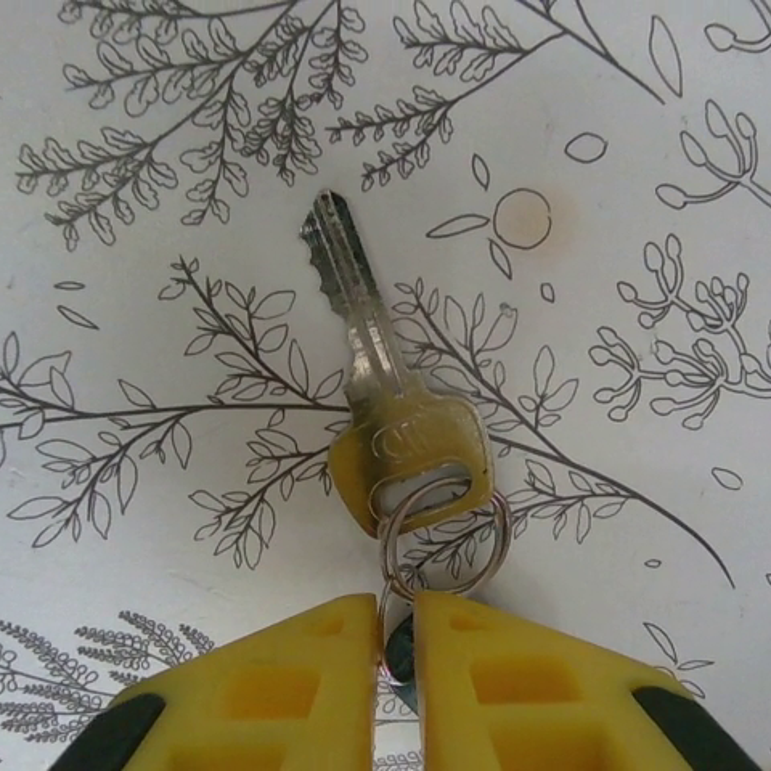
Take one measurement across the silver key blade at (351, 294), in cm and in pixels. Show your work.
Real size ≈ 3.0 cm
Edges: (322, 191), (379, 389)
Size in pixels = √((379 − 322)² + (389 − 191)²) = 206 px
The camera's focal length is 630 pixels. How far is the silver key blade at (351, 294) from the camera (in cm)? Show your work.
Distance = focal length × real size / size in pixels = 630 × 3.0 / 206 = 9.2 cm
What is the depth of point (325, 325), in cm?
9.2
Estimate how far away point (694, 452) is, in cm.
10.7
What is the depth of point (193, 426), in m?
0.093
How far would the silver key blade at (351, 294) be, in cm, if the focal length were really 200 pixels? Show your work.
Distance = focal length × real size / size in pixels = 200 × 3.0 / 206 = 2.9 cm
